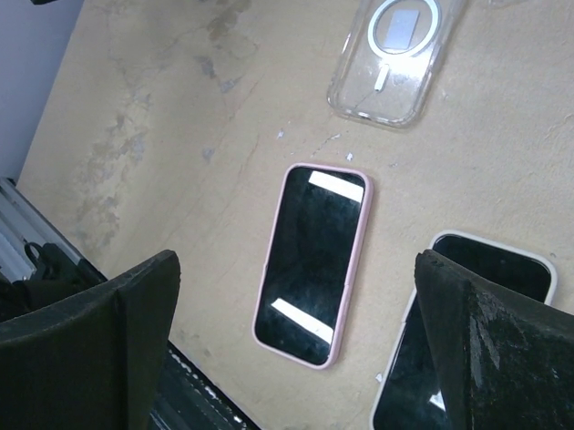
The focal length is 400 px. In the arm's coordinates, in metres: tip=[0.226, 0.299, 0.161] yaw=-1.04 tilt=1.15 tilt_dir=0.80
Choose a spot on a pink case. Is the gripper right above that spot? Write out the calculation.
Pink case: pixel (301, 165)
Where the gripper would land: (411, 272)
Offset right in the image ≈ -0.080 m
Offset up in the image ≈ 0.087 m
Image right, in the arm's axes = (cos(yaw), sin(yaw)) = (cos(-1.04), sin(-1.04)) = (0.506, -0.862)
Image up, in the arm's axes = (-sin(yaw), cos(yaw)) = (0.862, 0.506)
Move = offset right × image right + offset up × image up = -0.080 × (0.506, -0.862) + 0.087 × (0.862, 0.506) = (0.035, 0.113) m
New position = tip + move = (0.226, 0.299) + (0.035, 0.113) = (0.261, 0.412) m
Length of the move = √(0.035² + 0.113²) = 0.118 m
Lined up (within 0.02 m)? 0.118 ≥ 0.02, so no
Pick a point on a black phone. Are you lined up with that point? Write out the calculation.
Black phone: pixel (408, 403)
Where the gripper would land: (411, 272)
Offset right in the image ≈ -0.006 m
Offset up in the image ≈ -0.086 m
Image right, in the arm's axes = (cos(yaw), sin(yaw)) = (cos(-1.04), sin(-1.04)) = (0.506, -0.862)
Image up, in the arm's axes = (-sin(yaw), cos(yaw)) = (0.862, 0.506)
Move = offset right × image right + offset up × image up = -0.006 × (0.506, -0.862) + (-0.086) × (0.862, 0.506) = (-0.077, -0.038) m
New position = tip + move = (0.226, 0.299) + (-0.077, -0.038) = (0.149, 0.261) m
Length of the move = √((-0.077)² + (-0.038)²) = 0.086 m
Lined up (within 0.02 m)? 0.086 ≥ 0.02, so no
